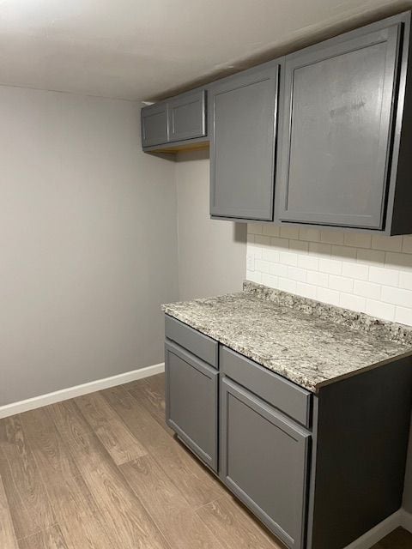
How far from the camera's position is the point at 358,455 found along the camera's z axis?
5.85ft

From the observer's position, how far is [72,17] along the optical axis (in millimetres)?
1682

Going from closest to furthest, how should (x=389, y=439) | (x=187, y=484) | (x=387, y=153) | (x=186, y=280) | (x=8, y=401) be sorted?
1. (x=387, y=153)
2. (x=389, y=439)
3. (x=187, y=484)
4. (x=8, y=401)
5. (x=186, y=280)

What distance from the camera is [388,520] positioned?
2020 mm

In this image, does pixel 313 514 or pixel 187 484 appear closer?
pixel 313 514

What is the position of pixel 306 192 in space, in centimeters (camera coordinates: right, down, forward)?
(46, -38, 194)

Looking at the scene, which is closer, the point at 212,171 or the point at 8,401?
the point at 212,171

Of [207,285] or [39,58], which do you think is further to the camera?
[207,285]

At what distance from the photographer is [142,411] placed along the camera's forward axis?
3109 mm

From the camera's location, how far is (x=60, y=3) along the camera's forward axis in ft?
5.11

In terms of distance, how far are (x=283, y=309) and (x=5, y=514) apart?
1833mm

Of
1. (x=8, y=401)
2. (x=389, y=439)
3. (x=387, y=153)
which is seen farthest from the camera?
(x=8, y=401)

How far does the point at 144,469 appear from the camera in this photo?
2475mm

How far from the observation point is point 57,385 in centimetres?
325

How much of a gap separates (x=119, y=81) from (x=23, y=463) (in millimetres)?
2413

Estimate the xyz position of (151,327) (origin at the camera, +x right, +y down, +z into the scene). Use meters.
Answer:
(-0.47, 0.46, 3.65)

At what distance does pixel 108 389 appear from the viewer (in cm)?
346

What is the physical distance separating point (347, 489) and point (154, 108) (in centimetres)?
261

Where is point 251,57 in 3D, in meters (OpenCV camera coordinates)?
(0.23, -1.13, 2.19)

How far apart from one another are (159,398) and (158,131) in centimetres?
201

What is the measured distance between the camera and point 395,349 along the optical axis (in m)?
1.86

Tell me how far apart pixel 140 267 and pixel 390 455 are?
2.27m

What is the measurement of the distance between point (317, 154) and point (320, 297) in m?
0.83
